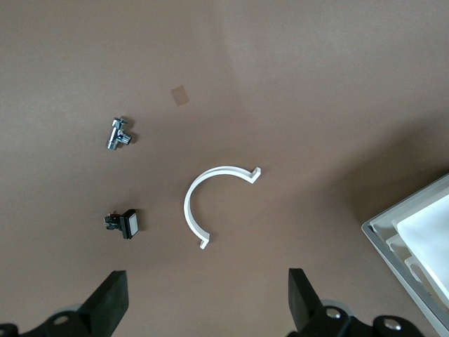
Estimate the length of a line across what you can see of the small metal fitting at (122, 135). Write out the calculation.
Physical span ≈ 3.5 cm
Edge pixels: (111, 133), (131, 137)
Span in the image = √((131 - 111)² + (137 - 133)²) = 20 px
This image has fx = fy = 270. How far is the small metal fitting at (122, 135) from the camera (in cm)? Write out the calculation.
Depth = focal length · physical span / span in the image = 270 · 3.5 / 20 = 47.2 cm
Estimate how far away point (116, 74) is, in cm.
45.7
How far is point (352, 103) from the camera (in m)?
0.464
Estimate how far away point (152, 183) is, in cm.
52.0
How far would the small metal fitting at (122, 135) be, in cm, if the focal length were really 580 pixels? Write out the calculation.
Depth = focal length · physical span / span in the image = 580 · 3.5 / 20 = 101.5 cm
